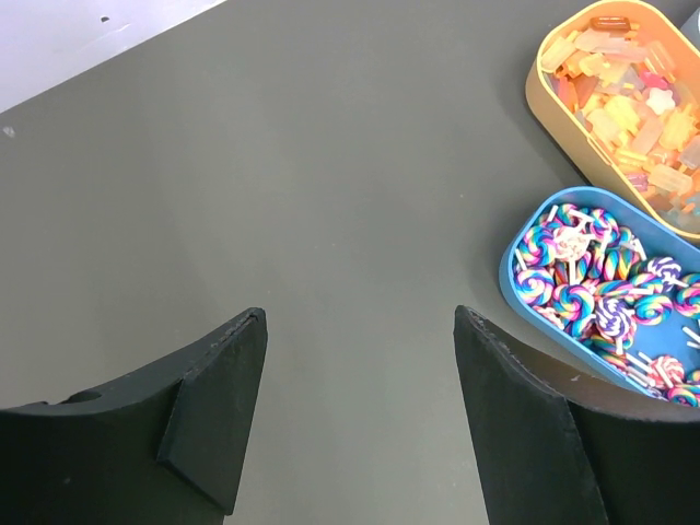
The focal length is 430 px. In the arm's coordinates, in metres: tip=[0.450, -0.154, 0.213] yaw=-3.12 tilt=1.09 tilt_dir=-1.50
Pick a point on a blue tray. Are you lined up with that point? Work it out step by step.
Blue tray: at (660, 339)
Where the gripper would land, going straight down: (385, 339)
Gap right in the picture ≈ 0.200 m
Gap up in the picture ≈ -0.001 m
Picture right, in the arm's axes = (cos(yaw), sin(yaw)) = (cos(-3.12), sin(-3.12)) = (-1.000, -0.022)
Picture up, in the arm's axes = (-sin(yaw), cos(yaw)) = (0.022, -1.000)
Move = gap right * picture right + gap up * picture up = 0.200 * (-1.000, -0.022) + (-0.001) * (0.022, -1.000) = (-0.200, -0.003) m
New position = tip + move = (0.450, -0.154) + (-0.200, -0.003) = (0.250, -0.157) m
Distance to move = sqrt((-0.200)^2 + (-0.003)^2) = 0.200 m
Lined up (within 0.02 m)? 0.200 >= 0.02, so no
